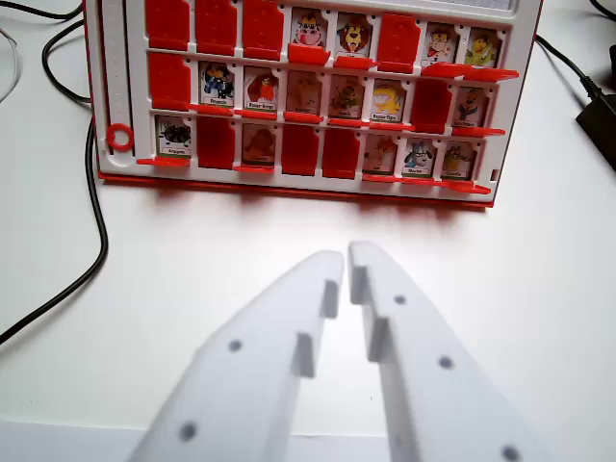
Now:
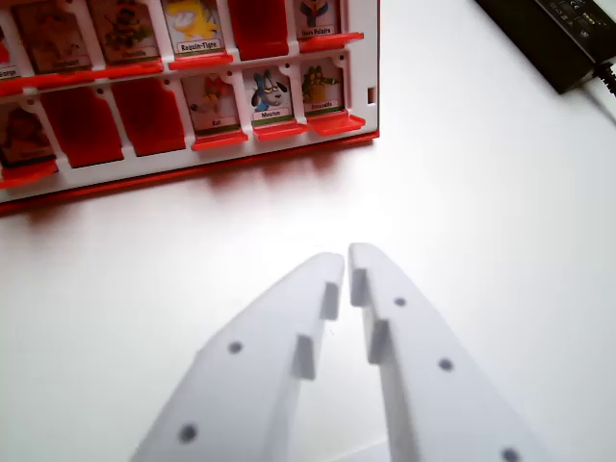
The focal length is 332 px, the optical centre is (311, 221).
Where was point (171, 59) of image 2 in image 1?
[367, 121]
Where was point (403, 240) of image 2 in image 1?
[501, 288]
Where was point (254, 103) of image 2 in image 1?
[406, 161]
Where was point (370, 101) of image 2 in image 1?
[492, 179]
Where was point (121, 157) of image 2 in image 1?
[313, 174]
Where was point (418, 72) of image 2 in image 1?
[528, 169]
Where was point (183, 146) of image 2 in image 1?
[352, 177]
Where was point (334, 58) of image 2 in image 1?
[473, 143]
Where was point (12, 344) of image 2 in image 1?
[211, 273]
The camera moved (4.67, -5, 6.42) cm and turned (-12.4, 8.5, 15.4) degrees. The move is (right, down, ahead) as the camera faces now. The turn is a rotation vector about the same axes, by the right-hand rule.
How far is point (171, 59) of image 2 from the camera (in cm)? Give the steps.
Same point in image 1: (367, 121)
Lens distortion: small
With the camera's turn undone = (367, 121) rotated by (12.4, -8.5, -15.4) degrees = (279, 32)
Shift in x = 279 - 171 = 108 px
Pixels from centre = 279 - 311 = -32 px
Depth = (focal length * move right - pixels from centre * move ahead) / shift = (332 * 4.67 - (-32) * 6.42) / 108 = (1550.44 - (-205.44)) / 108 = 1755.88 / 108 = 16.3 cm
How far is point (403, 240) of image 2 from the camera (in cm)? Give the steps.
Same point in image 1: (501, 288)
Lens distortion: small
With the camera's turn undone = (501, 288) rotated by (12.4, -8.5, -15.4) degrees = (441, 171)
Shift in y = 171 - 240 = -69 px
Pixels from centre = 171 - 221 = -50 px
Depth = (focal length * move down - pixels from centre * move ahead) / shift = (332 * (-5) - (-50) * 6.42) / (-69) = (-1660 - (-321)) / (-69) = -1339 / (-69) = 19.4 cm
